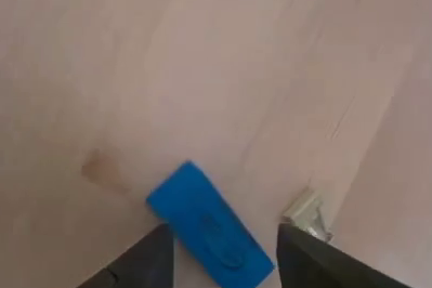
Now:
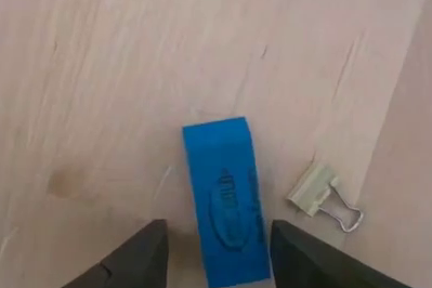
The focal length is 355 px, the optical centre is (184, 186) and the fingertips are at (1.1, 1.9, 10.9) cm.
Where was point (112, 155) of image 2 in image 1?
[142, 159]
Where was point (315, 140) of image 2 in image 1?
[313, 167]
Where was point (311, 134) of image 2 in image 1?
[311, 162]
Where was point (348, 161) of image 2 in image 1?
[332, 193]
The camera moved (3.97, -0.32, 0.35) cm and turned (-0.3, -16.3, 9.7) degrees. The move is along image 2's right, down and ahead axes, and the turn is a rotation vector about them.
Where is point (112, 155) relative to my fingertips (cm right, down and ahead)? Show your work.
Match in image 1: (142, 159)
Lens distortion: small
Without the rotation = (142, 159) rotated by (0.3, 16.3, -9.7) degrees = (239, 156)
Disparity in x = 239 - 112 = 127 px
Pixels from centre = 239 - 184 = 55 px
Depth = (focal length × move right - pixels from centre × move ahead) / disparity = (355 × 3.97 - 55 × 0.35) / 127 = (1409.35 - 19.25) / 127 = 1390.1 / 127 = 10.9 cm
Right of the camera = (x - centre x) × depth / focal length = (112 - 184) × 10.9 / 355 = -2.2 cm
Down from the camera = (y - centre y) × depth / focal length = (155 - 186) × 10.9 / 355 = -1.0 cm
From the fingertips = (right, down, depth) - fingertips = (-2.2, -1.0, 10.9) - (1.1, 1.9, 10.9) = (-3.3, -2.9, 0.0) cm
If I closed now, would that point be between the fingertips? no
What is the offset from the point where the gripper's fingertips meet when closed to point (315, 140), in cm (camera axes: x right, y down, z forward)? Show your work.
Match in image 1: (313, 167)
Lens distortion: small
Without the rotation = (313, 167) rotated by (0.3, 16.3, -9.7) degrees = (438, 127)
Disparity in x = 438 - 315 = 123 px
Pixels from centre = 438 - 184 = 254 px
Depth = (focal length × move right - pixels from centre × move ahead) / disparity = (355 × 3.97 - 254 × 0.35) / 123 = (1409.35 - 88.9) / 123 = 1320.45 / 123 = 10.7 cm
Right of the camera = (x - centre x) × depth / focal length = (315 - 184) × 10.7 / 355 = 3.9 cm
Down from the camera = (y - centre y) × depth / focal length = (140 - 186) × 10.7 / 355 = -1.4 cm
From the fingertips = (right, down, depth) - fingertips = (3.9, -1.4, 10.7) - (1.1, 1.9, 10.9) = (2.8, -3.3, -0.2) cm
If I closed now, would that point be between the fingertips? no
